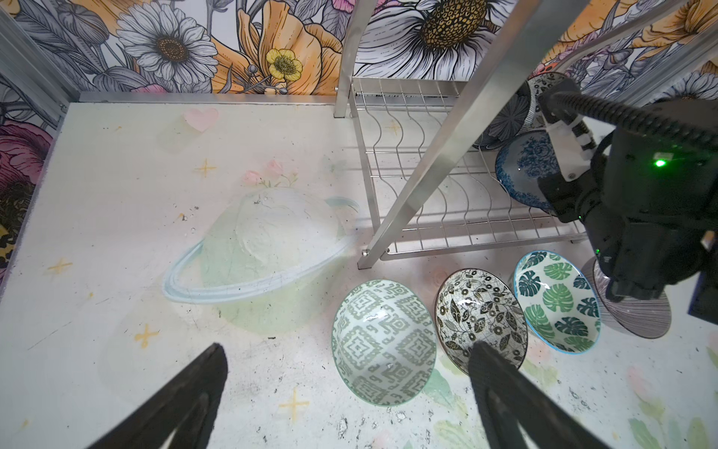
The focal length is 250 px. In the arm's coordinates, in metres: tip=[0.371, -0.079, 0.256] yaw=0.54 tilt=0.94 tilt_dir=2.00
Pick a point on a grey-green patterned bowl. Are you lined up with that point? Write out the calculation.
Grey-green patterned bowl: at (384, 341)
Where the gripper would land, going straight down: (319, 355)
Error right in the image ≈ 0.081 m
Error up in the image ≈ 0.013 m
Image right, in the arm's axes = (cos(yaw), sin(yaw)) = (cos(0.54), sin(0.54)) = (0.858, 0.514)
Image up, in the arm's axes = (-sin(yaw), cos(yaw)) = (-0.514, 0.858)
Move = error right * image right + error up * image up = 0.081 * (0.858, 0.514) + 0.013 * (-0.514, 0.858) = (0.063, 0.053) m
Goal = tip + move = (0.371, -0.079) + (0.063, 0.053) = (0.434, -0.026) m
Length of the move = sqrt(0.063^2 + 0.053^2) = 0.082 m
Lined up (within 0.02 m)? 0.082 >= 0.02, so no
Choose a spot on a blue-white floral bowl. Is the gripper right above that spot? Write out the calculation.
Blue-white floral bowl: at (524, 171)
Where the gripper would land, going straight down: (319, 355)
Error right in the image ≈ 0.308 m
Error up in the image ≈ 0.236 m
Image right, in the arm's axes = (cos(yaw), sin(yaw)) = (cos(0.54), sin(0.54)) = (0.858, 0.514)
Image up, in the arm's axes = (-sin(yaw), cos(yaw)) = (-0.514, 0.858)
Move = error right * image right + error up * image up = 0.308 * (0.858, 0.514) + 0.236 * (-0.514, 0.858) = (0.143, 0.361) m
Goal = tip + move = (0.371, -0.079) + (0.143, 0.361) = (0.514, 0.282) m
Length of the move = sqrt(0.143^2 + 0.361^2) = 0.388 m
Lined up (within 0.02 m)? 0.388 >= 0.02, so no
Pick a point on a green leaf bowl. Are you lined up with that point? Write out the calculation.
Green leaf bowl: at (557, 301)
Where the gripper would land, going straight down: (319, 355)
Error right in the image ≈ 0.344 m
Error up in the image ≈ 0.061 m
Image right, in the arm's axes = (cos(yaw), sin(yaw)) = (cos(0.54), sin(0.54)) = (0.858, 0.514)
Image up, in the arm's axes = (-sin(yaw), cos(yaw)) = (-0.514, 0.858)
Move = error right * image right + error up * image up = 0.344 * (0.858, 0.514) + 0.061 * (-0.514, 0.858) = (0.264, 0.229) m
Goal = tip + move = (0.371, -0.079) + (0.264, 0.229) = (0.635, 0.150) m
Length of the move = sqrt(0.264^2 + 0.229^2) = 0.349 m
Lined up (within 0.02 m)? 0.349 >= 0.02, so no
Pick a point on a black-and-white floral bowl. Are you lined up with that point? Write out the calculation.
Black-and-white floral bowl: at (479, 314)
Where the gripper would land, going straight down: (319, 355)
Error right in the image ≈ 0.217 m
Error up in the image ≈ 0.043 m
Image right, in the arm's axes = (cos(yaw), sin(yaw)) = (cos(0.54), sin(0.54)) = (0.858, 0.514)
Image up, in the arm's axes = (-sin(yaw), cos(yaw)) = (-0.514, 0.858)
Move = error right * image right + error up * image up = 0.217 * (0.858, 0.514) + 0.043 * (-0.514, 0.858) = (0.164, 0.148) m
Goal = tip + move = (0.371, -0.079) + (0.164, 0.148) = (0.535, 0.069) m
Length of the move = sqrt(0.164^2 + 0.148^2) = 0.221 m
Lined up (within 0.02 m)? 0.221 >= 0.02, so no
